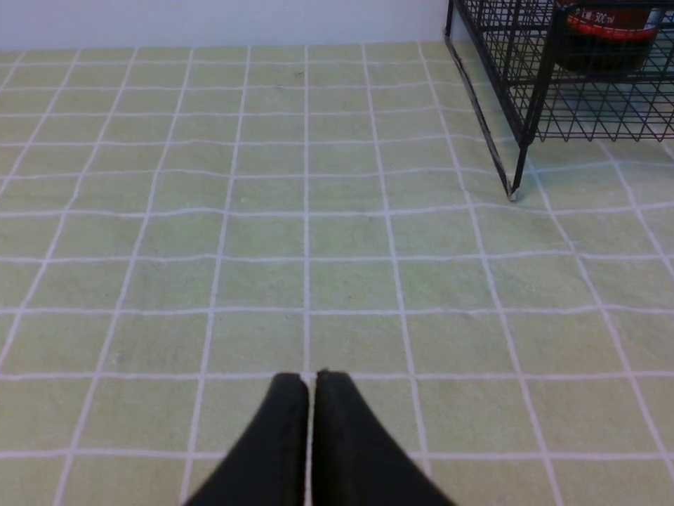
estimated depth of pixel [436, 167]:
0.41m
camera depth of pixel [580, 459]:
0.26m
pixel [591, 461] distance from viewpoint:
0.26m
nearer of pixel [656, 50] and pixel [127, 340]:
Pixel [127, 340]
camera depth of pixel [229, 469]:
0.08m
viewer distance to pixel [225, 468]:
0.08m
